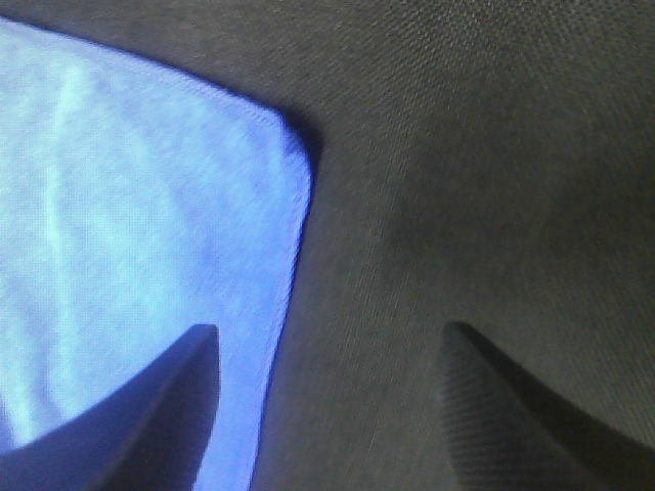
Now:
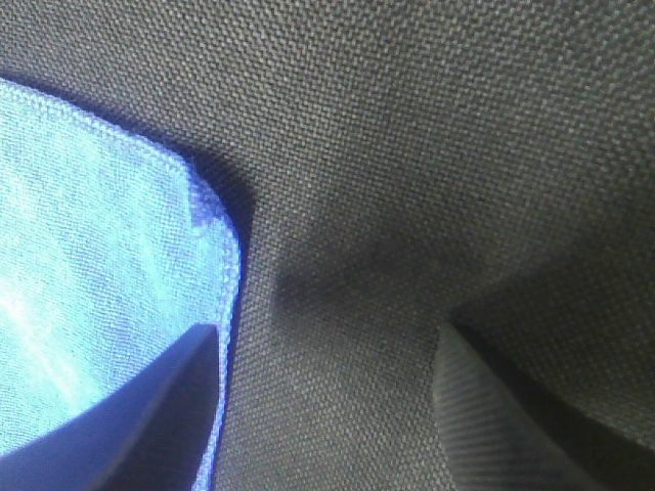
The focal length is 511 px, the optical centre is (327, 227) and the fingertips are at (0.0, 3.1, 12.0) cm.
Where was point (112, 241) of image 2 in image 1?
[206, 180]
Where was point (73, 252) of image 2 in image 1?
[175, 187]
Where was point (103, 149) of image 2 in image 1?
[207, 109]
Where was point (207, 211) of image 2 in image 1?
[288, 150]
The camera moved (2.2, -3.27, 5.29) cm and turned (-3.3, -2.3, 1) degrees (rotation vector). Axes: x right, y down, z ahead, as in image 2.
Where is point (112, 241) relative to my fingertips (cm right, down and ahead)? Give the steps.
Match in image 1: (206, 180)
Lens distortion: small
With the camera's turn undone = (206, 180) rotated by (3.3, 2.3, -1) degrees = (226, 153)
Parallax in x = 226 - 112 = 114 px
Pixels from centre = 226 - 327 = -101 px
Depth = (focal length * move right - pixels from centre * move ahead) / parallax = (511 * 2.2 - (-101) * 5.29) / 114 = (1124.2 - (-534.29)) / 114 = 1658.49 / 114 = 14.5 cm
Right of the camera = (x - centre x) * depth / focal length = (112 - 327) * 14.5 / 511 = -6.1 cm
Down from the camera = (y - centre y) * depth / focal length = (241 - 227) * 14.5 / 511 = 0.4 cm
Offset = (right, down, depth) - fingertips = (-6.1, 0.4, 14.5) - (0.0, 3.1, 12.0) = (-6.1, -2.7, 2.5) cm
Would the fingertips close on that exact spot? no
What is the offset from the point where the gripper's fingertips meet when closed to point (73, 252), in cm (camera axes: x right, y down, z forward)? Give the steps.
Match in image 1: (175, 187)
Lens distortion: small
With the camera's turn undone = (175, 187) rotated by (3.3, 2.3, -1) degrees = (195, 160)
Parallax in x = 195 - 73 = 122 px
Pixels from centre = 195 - 327 = -132 px
Depth = (focal length * move right - pixels from centre * move ahead) / parallax = (511 * 2.2 - (-132) * 5.29) / 122 = (1124.2 - (-698.28)) / 122 = 1822.48 / 122 = 14.9 cm
Right of the camera = (x - centre x) * depth / focal length = (73 - 327) * 14.9 / 511 = -7.4 cm
Down from the camera = (y - centre y) * depth / focal length = (252 - 227) * 14.9 / 511 = 0.7 cm
Offset = (right, down, depth) - fingertips = (-7.4, 0.7, 14.9) - (0.0, 3.1, 12.0) = (-7.4, -2.4, 2.9) cm
Would the fingertips close on that exact spot? no
